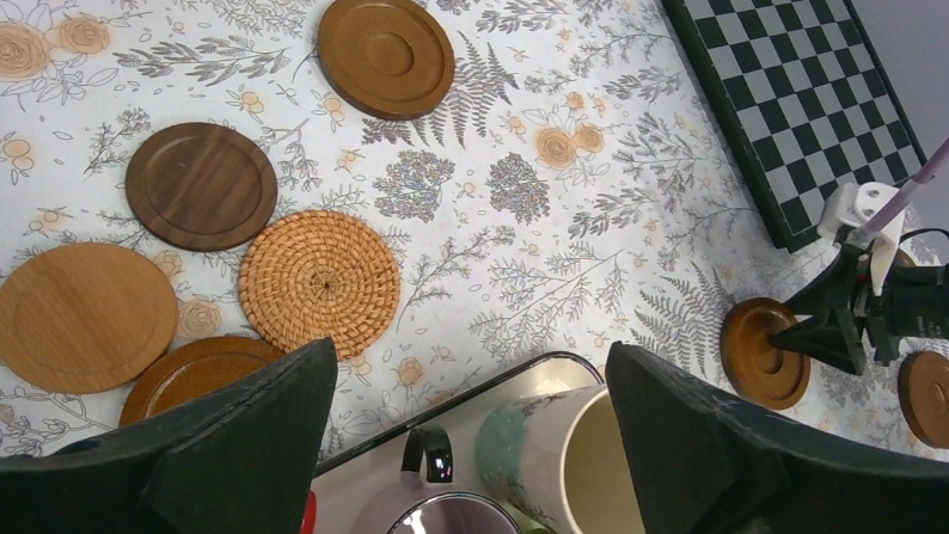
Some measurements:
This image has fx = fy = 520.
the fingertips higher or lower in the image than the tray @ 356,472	higher
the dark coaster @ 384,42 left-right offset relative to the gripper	left by 0.076 m
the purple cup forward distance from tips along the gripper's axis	0.018 m
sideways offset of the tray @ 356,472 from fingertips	left by 0.079 m
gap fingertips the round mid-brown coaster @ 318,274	0.235 m
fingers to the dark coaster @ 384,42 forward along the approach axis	0.336 m
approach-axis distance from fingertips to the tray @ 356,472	0.044 m
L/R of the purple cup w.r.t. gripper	left
